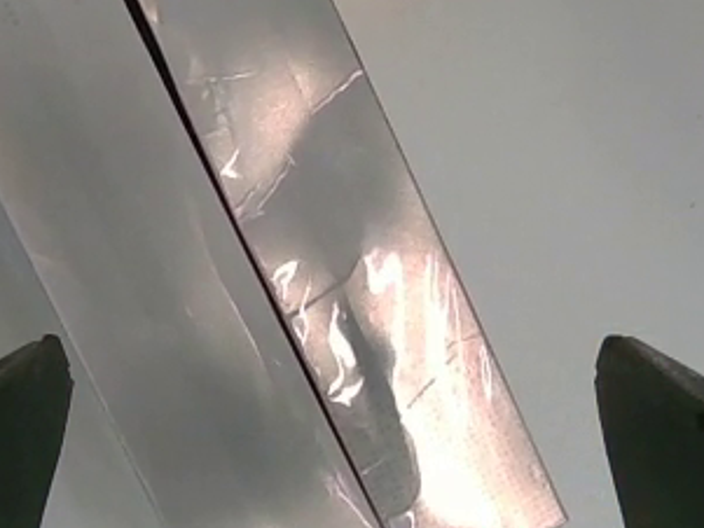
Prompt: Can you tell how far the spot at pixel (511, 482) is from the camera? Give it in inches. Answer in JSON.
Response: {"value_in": 8.1}

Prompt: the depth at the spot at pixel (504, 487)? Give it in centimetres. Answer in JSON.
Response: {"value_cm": 20.5}

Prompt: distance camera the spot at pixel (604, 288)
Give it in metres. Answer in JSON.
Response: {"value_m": 0.280}

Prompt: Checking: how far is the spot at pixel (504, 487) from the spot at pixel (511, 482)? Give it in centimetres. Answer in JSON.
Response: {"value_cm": 0.2}

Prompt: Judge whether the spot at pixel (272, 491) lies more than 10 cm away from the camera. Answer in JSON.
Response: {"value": true}

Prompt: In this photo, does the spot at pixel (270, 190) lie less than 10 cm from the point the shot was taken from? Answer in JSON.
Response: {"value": false}

